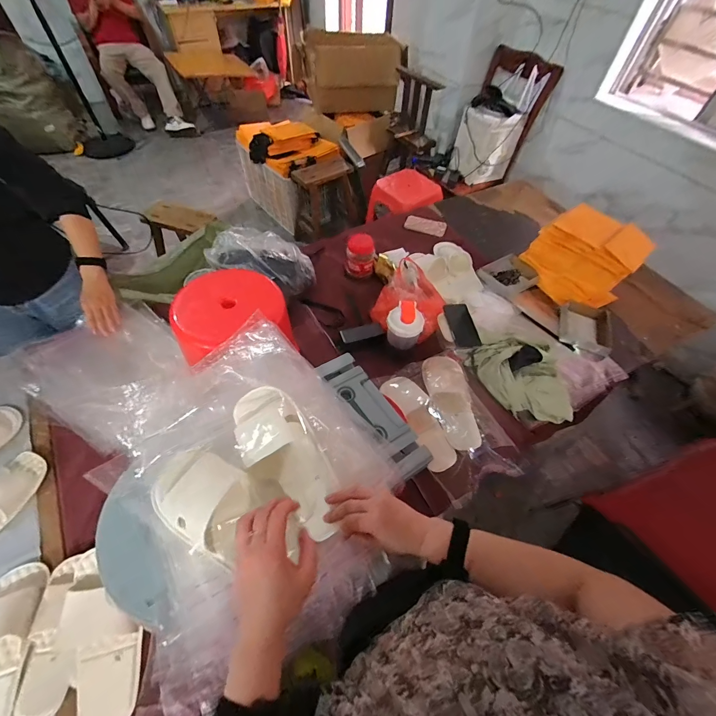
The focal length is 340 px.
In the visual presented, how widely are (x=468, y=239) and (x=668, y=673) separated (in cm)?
168.7

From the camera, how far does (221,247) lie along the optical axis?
3.817 ft

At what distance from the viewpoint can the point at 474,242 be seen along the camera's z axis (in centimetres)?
162.9

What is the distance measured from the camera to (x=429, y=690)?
271 millimetres

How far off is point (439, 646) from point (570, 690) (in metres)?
0.119

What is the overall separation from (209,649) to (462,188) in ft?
9.517

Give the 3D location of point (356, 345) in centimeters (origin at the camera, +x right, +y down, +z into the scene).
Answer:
(-0.6, -4.4, 115.2)

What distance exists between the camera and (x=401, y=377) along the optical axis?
0.953 m

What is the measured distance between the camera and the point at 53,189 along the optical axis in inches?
35.42

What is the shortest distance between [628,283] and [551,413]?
96.8 centimetres

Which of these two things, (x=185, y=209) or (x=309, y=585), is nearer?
(x=309, y=585)

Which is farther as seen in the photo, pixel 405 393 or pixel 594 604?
pixel 405 393

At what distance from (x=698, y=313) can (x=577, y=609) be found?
1.737 m

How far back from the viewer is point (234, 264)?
1147 millimetres

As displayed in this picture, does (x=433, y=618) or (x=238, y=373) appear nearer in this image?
(x=433, y=618)

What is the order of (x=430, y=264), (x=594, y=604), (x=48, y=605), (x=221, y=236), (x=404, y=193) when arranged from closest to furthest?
1. (x=594, y=604)
2. (x=48, y=605)
3. (x=221, y=236)
4. (x=430, y=264)
5. (x=404, y=193)

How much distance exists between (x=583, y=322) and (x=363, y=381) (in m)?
1.031

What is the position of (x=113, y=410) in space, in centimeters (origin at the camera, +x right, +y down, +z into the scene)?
(-57.6, 12.3, 79.1)

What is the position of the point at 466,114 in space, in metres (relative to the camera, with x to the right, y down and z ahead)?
(0.750, -1.686, 2.321)

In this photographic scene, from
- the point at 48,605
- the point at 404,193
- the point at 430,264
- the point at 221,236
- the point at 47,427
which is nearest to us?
the point at 48,605

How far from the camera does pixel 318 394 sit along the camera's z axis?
2.078ft

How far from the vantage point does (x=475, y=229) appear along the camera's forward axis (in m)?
1.590

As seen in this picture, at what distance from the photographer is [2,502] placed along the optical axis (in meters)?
0.760
